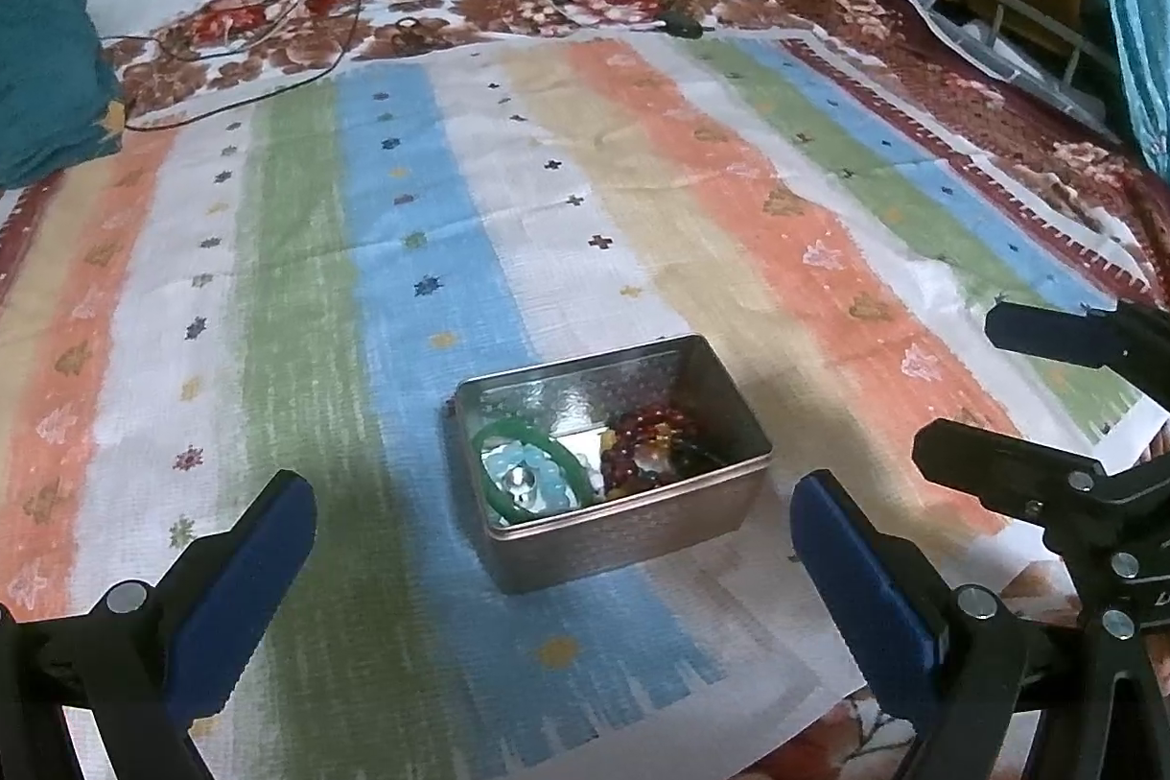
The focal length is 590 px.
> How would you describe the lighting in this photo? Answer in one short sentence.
The scene is lit by soft, rather dim light.
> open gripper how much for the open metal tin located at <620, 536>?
Approx. 11.4 centimeters.
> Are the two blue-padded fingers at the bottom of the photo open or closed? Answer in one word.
Open
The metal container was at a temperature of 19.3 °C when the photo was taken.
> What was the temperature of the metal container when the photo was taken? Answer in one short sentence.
The metal container was at 19.3 °C.
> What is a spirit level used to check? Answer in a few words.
Whether a surface is level or plumb
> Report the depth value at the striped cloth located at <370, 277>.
Approx. 45.0 centimeters.
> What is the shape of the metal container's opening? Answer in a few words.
A rectangle with rounded corners
